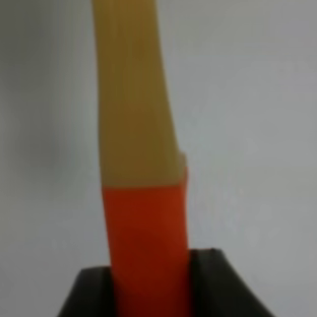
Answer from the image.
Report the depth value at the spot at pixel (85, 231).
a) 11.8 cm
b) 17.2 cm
b

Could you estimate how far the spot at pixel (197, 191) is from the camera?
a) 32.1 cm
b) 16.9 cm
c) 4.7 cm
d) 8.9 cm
b

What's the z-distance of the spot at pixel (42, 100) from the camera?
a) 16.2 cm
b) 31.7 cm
a

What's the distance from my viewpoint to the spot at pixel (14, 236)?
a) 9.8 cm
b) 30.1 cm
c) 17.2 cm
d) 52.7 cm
c

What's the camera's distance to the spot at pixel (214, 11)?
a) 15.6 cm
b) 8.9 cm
a

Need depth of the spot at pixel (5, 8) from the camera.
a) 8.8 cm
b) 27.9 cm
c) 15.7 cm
c

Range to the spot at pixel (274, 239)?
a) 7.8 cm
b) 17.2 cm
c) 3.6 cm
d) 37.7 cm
b

